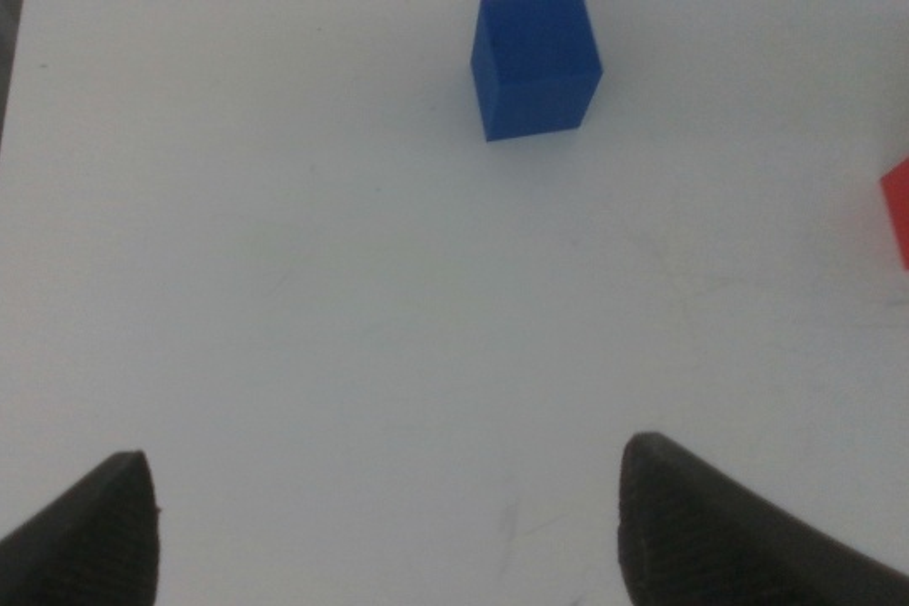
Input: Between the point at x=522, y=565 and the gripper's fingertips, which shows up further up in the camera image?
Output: In the camera image, the gripper's fingertips appear further up.
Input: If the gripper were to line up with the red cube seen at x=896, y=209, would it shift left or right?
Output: Pretty sure it's right.
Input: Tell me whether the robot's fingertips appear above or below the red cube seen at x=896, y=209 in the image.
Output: The robot's fingertips appear below the red cube seen at x=896, y=209 in the image.
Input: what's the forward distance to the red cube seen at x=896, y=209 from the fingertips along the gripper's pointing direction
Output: Looks like 26.8 cm.
